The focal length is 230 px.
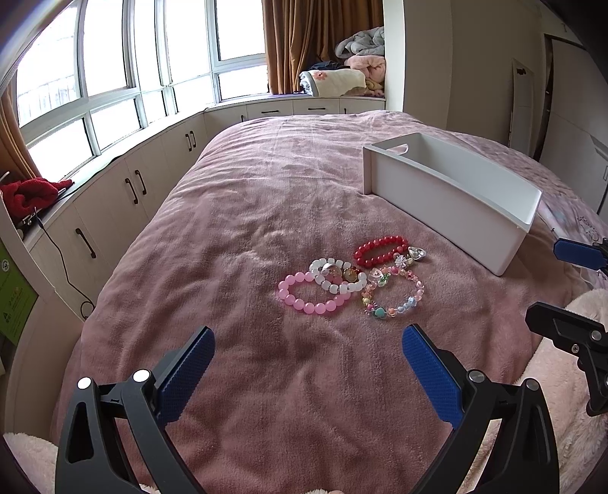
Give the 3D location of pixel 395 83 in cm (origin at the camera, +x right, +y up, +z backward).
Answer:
(63.1, 126.6, -120.3)

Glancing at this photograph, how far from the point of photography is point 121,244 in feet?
2.37

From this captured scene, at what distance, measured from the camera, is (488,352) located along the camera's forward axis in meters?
0.19

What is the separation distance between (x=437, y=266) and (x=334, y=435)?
0.784 ft

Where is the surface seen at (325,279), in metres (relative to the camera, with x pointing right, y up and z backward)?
(0.023, -0.021, -0.274)

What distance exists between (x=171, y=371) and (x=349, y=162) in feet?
1.71

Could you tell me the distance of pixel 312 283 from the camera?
0.27m

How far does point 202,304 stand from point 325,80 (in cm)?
177.2

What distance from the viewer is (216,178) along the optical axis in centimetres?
46.4

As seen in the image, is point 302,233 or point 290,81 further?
point 290,81

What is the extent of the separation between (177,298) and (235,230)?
13.7 cm

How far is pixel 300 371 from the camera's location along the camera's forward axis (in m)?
0.20

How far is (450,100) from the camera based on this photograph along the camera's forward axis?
1141mm

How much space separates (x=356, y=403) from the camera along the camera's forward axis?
177mm

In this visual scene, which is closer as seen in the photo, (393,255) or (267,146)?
(393,255)

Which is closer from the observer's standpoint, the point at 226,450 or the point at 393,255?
the point at 226,450

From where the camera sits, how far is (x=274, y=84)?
1.70 m

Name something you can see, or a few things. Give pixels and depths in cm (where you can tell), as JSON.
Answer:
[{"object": "red cloth", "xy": [30, 192]}, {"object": "empty white bin", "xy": [452, 197], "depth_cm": 26.8}, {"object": "bedspread", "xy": [266, 212], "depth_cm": 36.2}]
